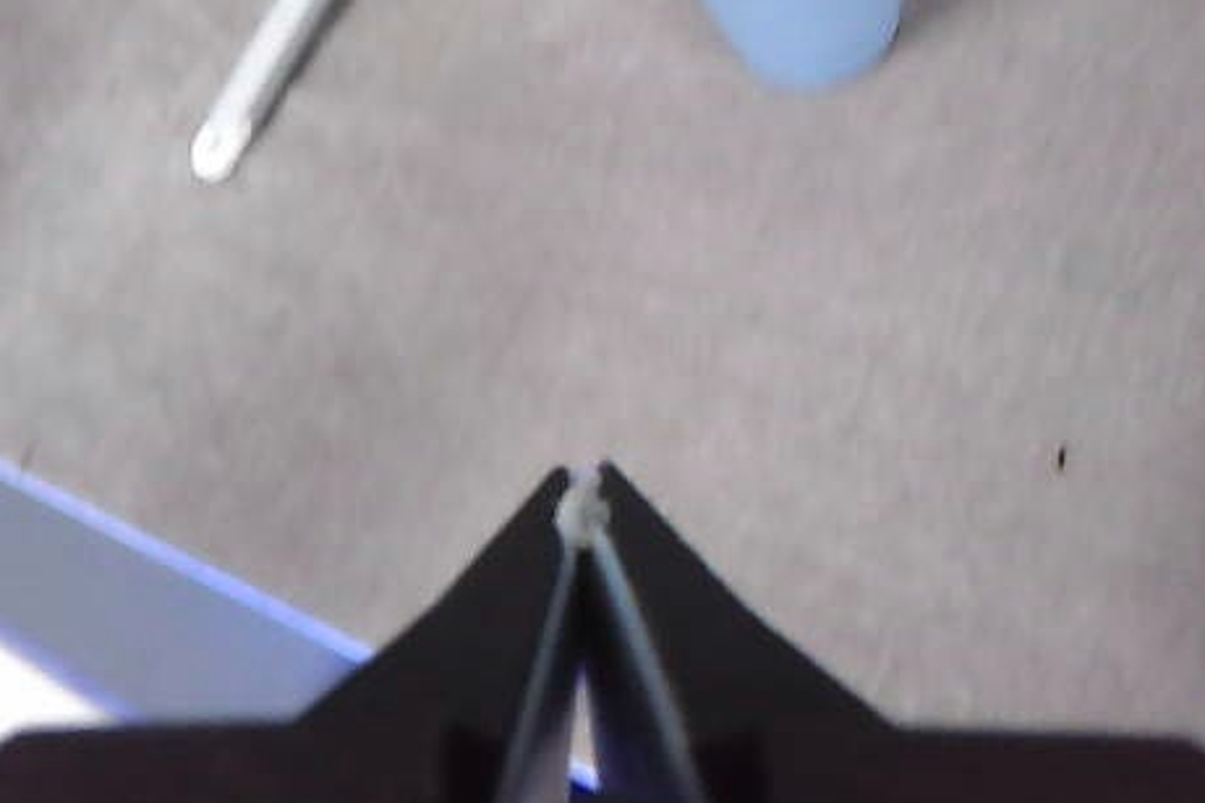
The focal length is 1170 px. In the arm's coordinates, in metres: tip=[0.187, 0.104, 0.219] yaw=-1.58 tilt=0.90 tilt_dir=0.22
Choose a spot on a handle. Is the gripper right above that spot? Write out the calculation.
Handle: at (270, 61)
Going straight down, the gripper lands at: (798, 739)
Gap right in the image: about -0.180 m
Gap up in the image: about 0.248 m
Image right, in the arm's axes = (cos(yaw), sin(yaw)) = (cos(-1.58), sin(-1.58)) = (-0.009, -1.000)
Image up, in the arm's axes = (-sin(yaw), cos(yaw)) = (1.000, -0.009)
Move = gap right * image right + gap up * image up = -0.180 * (-0.009, -1.000) + 0.248 * (1.000, -0.009) = (0.250, 0.178) m
Target = tip + move = (0.187, 0.104) + (0.250, 0.178) = (0.437, 0.282) m
Length of the move = sqrt(0.250^2 + 0.178^2) = 0.307 m
Lined up (within 0.02 m)? 0.307 >= 0.02, so no
